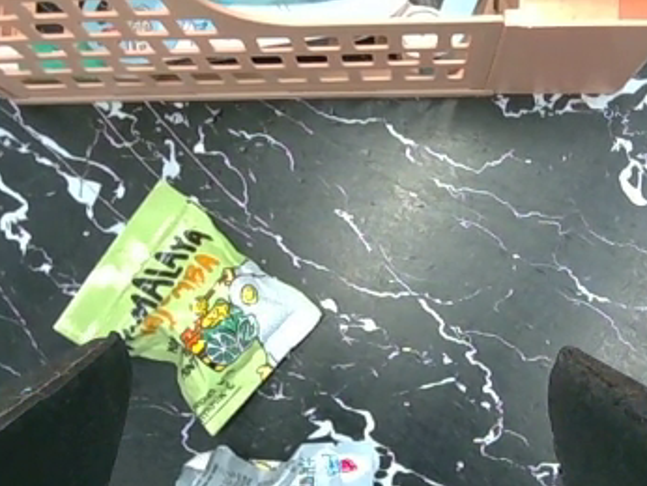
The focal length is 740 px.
(1) depth from camera for the spot at [365, 322]
Answer in inches.
Solution: 14.4 inches
(2) How far is the spot at [434, 344] to the spot at [2, 86], in inches?
Solution: 9.9 inches
(3) Depth reading at the spot at [204, 152], in inches?
Solution: 15.1 inches
(4) More than 7 inches between the camera and the spot at [30, 144]? Answer yes or no.
Solution: yes
